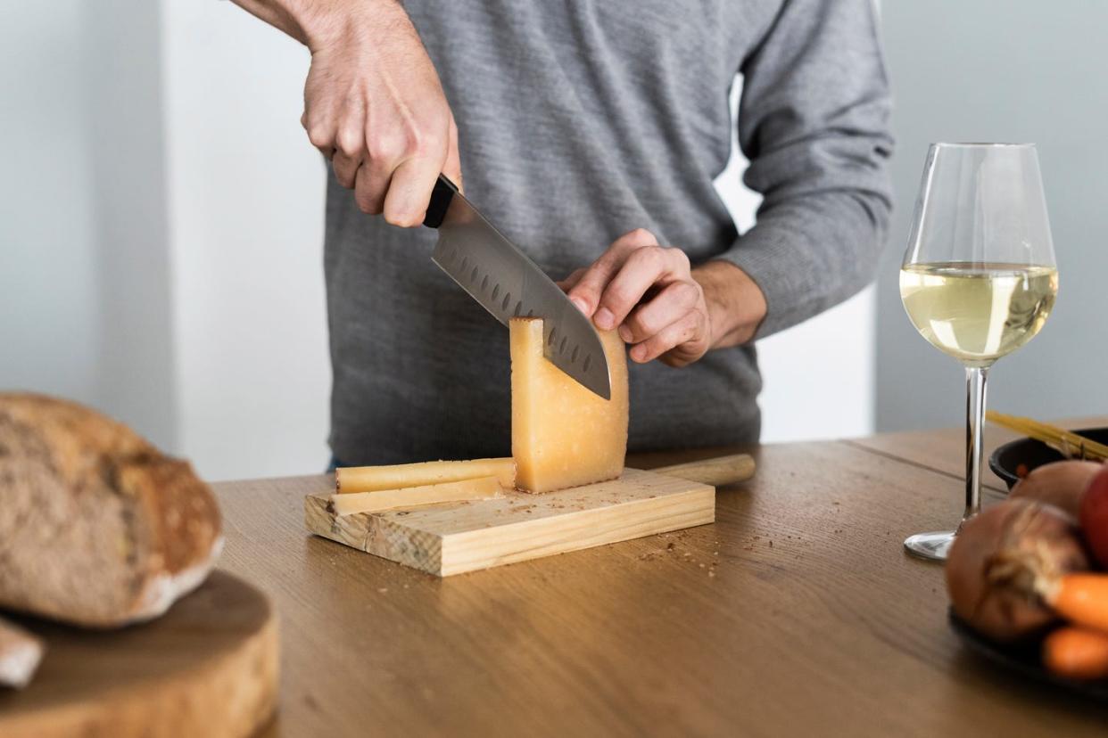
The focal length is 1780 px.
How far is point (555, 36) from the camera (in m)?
1.376
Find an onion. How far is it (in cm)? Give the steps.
Position in the image: (1011, 567)
Edges: (970, 624), (1055, 507)
Span in pixels = √((1055 - 970)² + (624 - 507)²) = 145 px
Actual span ≈ 6.6 cm
Distance from the camera = focal length · actual span / span in pixels = 1780 · 6.6 / 145 = 81.0 cm
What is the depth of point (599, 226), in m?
1.405
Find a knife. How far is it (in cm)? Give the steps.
Position in the image: (512, 285)
Edges: (430, 201), (609, 398)
Span in pixels = √((609 - 430)² + (398 - 201)²) = 266 px
Actual span ≈ 16.8 cm
Distance from the camera = focal length · actual span / span in pixels = 1780 · 16.8 / 266 = 112.4 cm
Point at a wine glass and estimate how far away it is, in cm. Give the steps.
Position in the image: (976, 276)
Edges: (943, 559), (989, 144)
Span in pixels = √((989 - 943)² + (559 - 144)²) = 418 px
Actual span ≈ 22.8 cm
Distance from the camera = focal length · actual span / span in pixels = 1780 · 22.8 / 418 = 97.1 cm
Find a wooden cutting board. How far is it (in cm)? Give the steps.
Position in the image: (533, 518)
Edges: (310, 531), (752, 471)
Span in pixels = √((752 - 310)² + (531 - 471)²) = 446 px
Actual span ≈ 25.8 cm
Distance from the camera = focal length · actual span / span in pixels = 1780 · 25.8 / 446 = 103.0 cm
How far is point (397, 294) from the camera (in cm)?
140.5
